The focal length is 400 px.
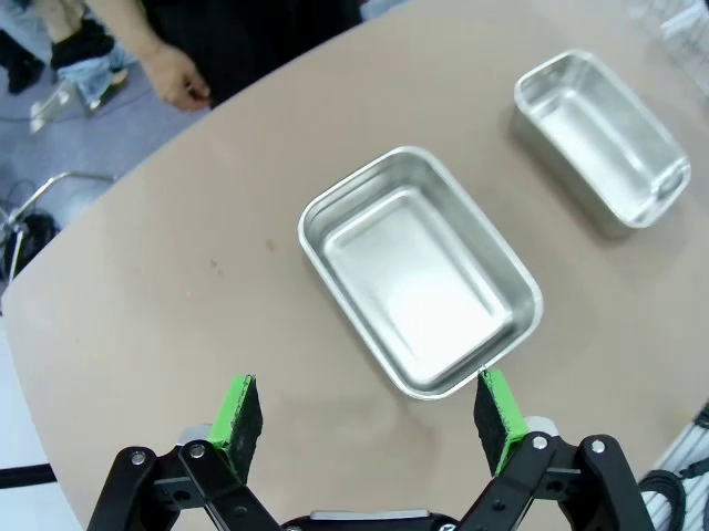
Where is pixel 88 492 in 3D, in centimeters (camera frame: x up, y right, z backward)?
(-24.6, -29.4, -32.5)

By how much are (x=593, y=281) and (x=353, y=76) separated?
13.00 inches

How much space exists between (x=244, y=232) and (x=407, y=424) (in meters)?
0.233

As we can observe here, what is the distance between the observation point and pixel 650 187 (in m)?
0.344

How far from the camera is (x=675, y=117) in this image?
1.198 ft

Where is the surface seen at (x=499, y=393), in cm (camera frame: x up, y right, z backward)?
(-3.8, 4.6, -11.7)

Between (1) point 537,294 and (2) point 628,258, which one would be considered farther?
(2) point 628,258

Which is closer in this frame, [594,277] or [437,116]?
[594,277]

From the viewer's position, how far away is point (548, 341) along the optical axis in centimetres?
32.5

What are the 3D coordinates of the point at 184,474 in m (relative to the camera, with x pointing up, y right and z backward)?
(-0.053, -0.044, -0.088)

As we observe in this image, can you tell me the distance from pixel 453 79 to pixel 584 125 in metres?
0.155

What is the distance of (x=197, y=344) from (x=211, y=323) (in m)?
0.024

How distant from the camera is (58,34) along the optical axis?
4.417 ft

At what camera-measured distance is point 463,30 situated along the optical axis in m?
0.420

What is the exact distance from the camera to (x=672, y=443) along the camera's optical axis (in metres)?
0.282

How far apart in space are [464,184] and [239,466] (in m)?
0.330

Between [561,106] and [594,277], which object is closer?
[594,277]

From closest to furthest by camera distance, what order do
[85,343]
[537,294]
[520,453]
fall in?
[520,453], [537,294], [85,343]

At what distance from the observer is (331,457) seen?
32.0cm

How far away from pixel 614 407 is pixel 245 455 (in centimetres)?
34.1

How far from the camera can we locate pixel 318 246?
1.189ft

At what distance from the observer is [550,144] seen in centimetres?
32.5

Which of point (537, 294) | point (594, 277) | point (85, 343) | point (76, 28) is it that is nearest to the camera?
point (537, 294)
